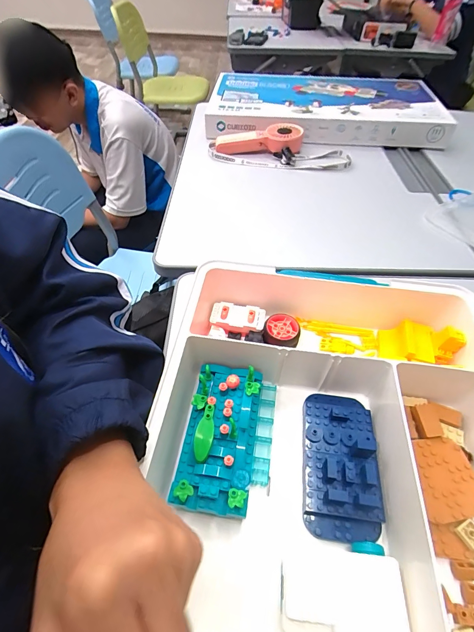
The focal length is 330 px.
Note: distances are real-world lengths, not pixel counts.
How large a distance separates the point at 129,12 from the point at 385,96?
5.235 ft

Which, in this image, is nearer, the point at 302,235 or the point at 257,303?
the point at 257,303

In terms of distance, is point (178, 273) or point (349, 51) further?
point (349, 51)

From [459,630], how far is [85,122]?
1.38m

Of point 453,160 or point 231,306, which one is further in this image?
point 453,160

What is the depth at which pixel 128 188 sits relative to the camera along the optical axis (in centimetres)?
110.9

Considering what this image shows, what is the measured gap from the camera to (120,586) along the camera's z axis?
123 millimetres

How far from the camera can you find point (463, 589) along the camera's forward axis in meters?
0.24

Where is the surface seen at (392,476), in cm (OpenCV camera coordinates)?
(12.9, 13.3, 27.1)

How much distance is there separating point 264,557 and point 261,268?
0.879 ft

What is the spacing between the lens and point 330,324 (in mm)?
397

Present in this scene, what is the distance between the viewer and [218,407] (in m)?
0.31

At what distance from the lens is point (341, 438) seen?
0.30m

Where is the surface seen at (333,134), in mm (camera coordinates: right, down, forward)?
(212, -398, 715)

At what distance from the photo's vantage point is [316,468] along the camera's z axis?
28.3cm

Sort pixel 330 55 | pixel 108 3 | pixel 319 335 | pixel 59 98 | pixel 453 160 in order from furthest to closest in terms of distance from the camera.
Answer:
pixel 108 3 → pixel 330 55 → pixel 59 98 → pixel 453 160 → pixel 319 335

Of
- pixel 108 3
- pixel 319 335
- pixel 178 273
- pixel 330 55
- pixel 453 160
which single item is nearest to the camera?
pixel 319 335

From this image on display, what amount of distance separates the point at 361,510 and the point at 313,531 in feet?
0.14

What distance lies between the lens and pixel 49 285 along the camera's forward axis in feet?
0.91

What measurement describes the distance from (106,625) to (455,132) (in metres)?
0.92

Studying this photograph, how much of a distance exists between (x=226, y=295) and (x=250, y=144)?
17.97 inches

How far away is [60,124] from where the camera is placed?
1047 mm

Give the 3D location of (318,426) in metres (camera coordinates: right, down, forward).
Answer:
(0.076, 0.103, 0.306)
